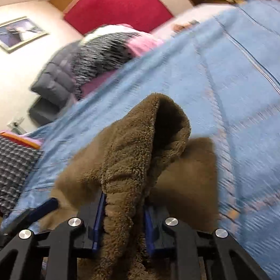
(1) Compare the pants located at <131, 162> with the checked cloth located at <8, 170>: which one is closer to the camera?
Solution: Going with the pants.
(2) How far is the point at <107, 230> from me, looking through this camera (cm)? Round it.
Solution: 8 cm from the camera.
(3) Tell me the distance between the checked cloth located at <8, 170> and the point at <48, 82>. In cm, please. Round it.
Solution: Close to 106 cm.
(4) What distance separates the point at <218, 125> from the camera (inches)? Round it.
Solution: 10 in from the camera.
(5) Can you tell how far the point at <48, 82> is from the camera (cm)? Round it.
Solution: I'd say 142 cm.
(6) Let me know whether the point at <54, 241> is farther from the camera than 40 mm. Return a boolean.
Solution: true
